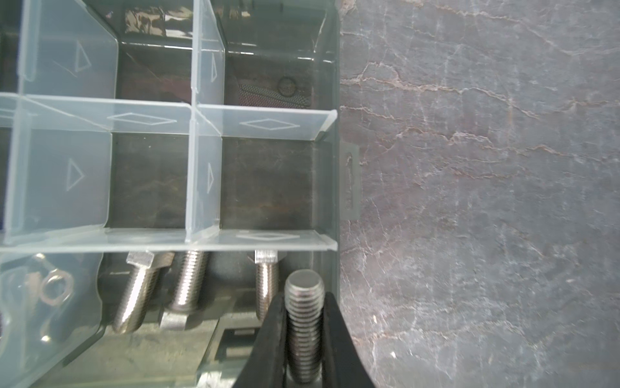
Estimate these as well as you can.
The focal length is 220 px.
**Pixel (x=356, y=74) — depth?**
7.0 inches

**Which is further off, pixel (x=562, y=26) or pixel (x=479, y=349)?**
pixel (x=562, y=26)

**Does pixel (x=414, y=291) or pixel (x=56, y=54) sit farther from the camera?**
pixel (x=414, y=291)

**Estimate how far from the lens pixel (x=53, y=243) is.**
3.9 inches

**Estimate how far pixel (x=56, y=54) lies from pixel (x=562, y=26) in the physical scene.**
15.5 inches

